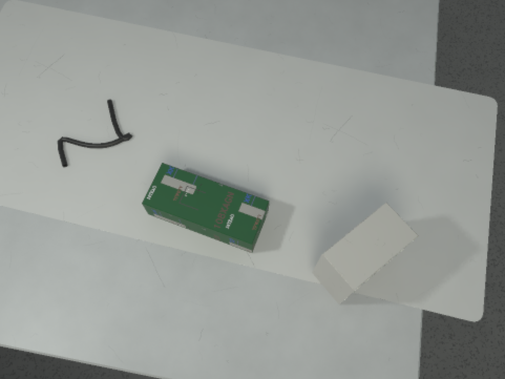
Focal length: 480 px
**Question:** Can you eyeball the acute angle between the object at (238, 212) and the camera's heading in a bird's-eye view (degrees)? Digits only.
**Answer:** 69

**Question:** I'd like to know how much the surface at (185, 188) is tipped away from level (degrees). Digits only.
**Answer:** 0

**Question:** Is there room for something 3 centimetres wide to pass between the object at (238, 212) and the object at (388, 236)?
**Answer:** Yes

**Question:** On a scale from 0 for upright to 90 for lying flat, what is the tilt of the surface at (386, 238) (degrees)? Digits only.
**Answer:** 90

